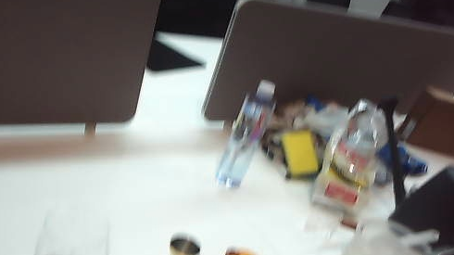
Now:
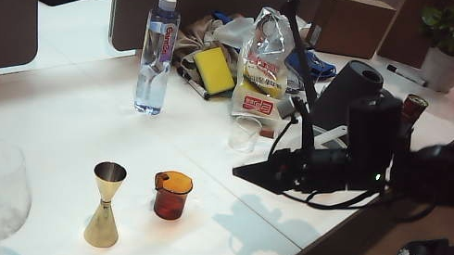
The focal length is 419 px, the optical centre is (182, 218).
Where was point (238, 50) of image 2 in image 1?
[328, 139]
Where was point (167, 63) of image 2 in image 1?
[254, 143]
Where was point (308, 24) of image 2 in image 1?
[402, 117]
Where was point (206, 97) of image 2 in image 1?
[287, 177]
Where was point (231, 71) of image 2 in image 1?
[317, 157]
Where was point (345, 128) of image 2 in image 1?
[436, 233]
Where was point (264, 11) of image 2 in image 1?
[360, 104]
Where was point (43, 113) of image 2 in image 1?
[130, 172]
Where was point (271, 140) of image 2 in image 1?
[352, 231]
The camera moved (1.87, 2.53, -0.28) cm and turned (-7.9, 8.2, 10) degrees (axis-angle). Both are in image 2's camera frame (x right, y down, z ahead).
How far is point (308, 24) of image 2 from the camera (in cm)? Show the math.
Match in image 1: (402, 117)
Lens distortion: small
Without the rotation = (402, 117) rotated by (7.9, -8.2, -10) degrees = (314, 30)
Disparity in x = 314 − 308 = 6 px, too small to triangulate
Depth by eye ≈ 150.0 cm
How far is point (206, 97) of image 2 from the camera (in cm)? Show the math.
Match in image 1: (287, 177)
Lens distortion: small
Without the rotation = (287, 177) rotated by (7.9, -8.2, -10) degrees = (213, 107)
Disparity in y = 107 − 97 = 10 px
Pixels from centre = 107 − 218 = -111 px
Depth = (focal length × move down − pixels from centre × move ahead) ÷ disparity = (419 × 2.53 − (-111) × (-0.28)) ÷ 10 = (1060.07 − 31.08) ÷ 10 = 1028.99 ÷ 10 = 102.9 cm
